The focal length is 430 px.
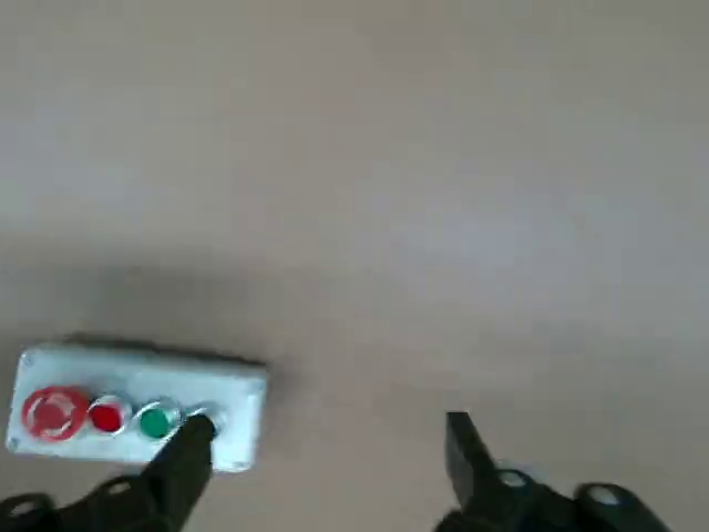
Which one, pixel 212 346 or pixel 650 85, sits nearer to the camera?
pixel 212 346

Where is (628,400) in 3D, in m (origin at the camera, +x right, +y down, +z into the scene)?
(0.276, 0.134, 0.430)

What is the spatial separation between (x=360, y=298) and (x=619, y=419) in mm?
292

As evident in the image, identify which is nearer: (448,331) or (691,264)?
(448,331)

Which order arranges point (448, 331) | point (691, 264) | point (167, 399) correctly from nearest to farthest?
point (167, 399) → point (448, 331) → point (691, 264)

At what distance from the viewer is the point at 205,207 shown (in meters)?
0.377

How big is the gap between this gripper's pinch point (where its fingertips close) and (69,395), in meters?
0.235

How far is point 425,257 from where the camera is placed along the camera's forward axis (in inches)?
15.84

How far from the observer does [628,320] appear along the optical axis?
428 mm

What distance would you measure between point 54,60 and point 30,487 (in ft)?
1.192

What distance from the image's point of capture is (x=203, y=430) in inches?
5.17

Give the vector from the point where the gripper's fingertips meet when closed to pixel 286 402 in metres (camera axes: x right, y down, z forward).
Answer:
(-0.055, 0.068, 0.234)

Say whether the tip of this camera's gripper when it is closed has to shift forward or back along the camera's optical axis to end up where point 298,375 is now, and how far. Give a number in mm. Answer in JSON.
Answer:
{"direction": "forward", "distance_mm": 235}

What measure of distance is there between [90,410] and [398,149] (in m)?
0.323

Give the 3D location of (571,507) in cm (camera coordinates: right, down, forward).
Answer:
(4.8, 5.3, 9.5)

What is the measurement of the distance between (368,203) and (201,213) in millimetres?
149

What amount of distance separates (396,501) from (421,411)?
88 mm

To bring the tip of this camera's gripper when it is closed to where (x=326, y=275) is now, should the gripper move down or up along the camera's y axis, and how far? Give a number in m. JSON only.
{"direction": "up", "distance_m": 0.048}

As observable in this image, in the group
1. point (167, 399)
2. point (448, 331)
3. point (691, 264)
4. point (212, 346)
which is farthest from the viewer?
point (691, 264)

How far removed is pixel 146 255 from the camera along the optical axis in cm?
37.2

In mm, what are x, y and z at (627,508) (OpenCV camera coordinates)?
(56, 49, 87)

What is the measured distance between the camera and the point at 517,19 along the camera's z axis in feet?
1.338

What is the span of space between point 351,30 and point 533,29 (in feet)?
0.579

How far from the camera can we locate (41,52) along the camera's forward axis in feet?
1.176

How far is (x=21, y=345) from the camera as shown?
36.1 cm

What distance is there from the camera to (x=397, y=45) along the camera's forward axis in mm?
395

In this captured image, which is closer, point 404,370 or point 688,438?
point 404,370
